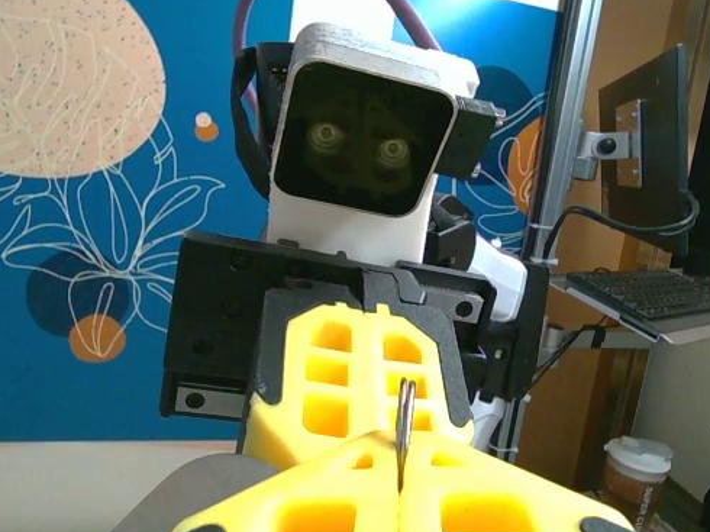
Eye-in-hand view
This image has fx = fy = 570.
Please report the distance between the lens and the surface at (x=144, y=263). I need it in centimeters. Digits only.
69.7
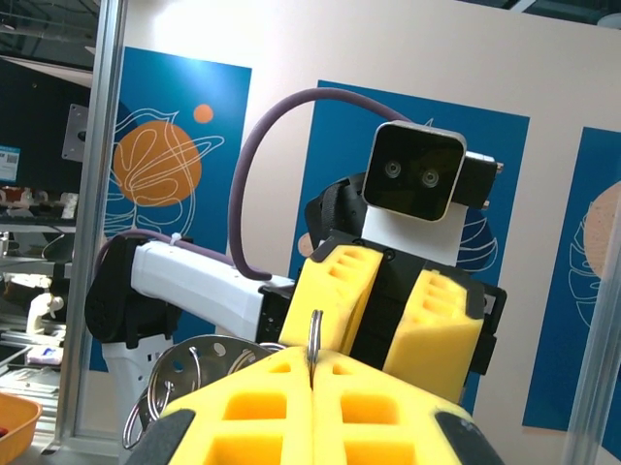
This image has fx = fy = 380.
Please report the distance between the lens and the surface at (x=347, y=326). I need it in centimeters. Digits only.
11.8
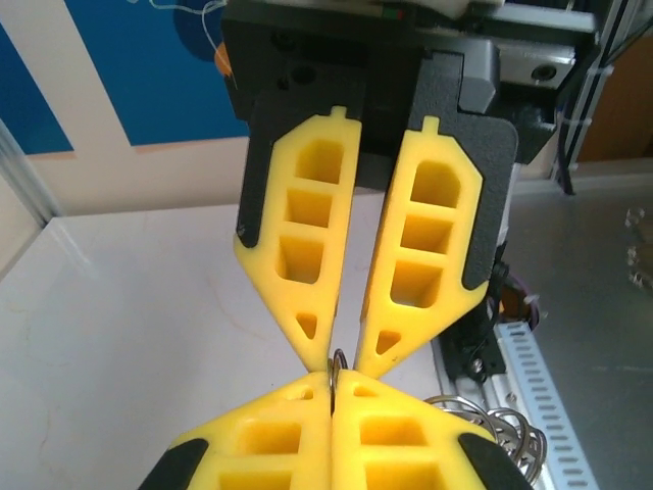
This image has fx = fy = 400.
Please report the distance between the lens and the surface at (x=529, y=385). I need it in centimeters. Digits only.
46.7
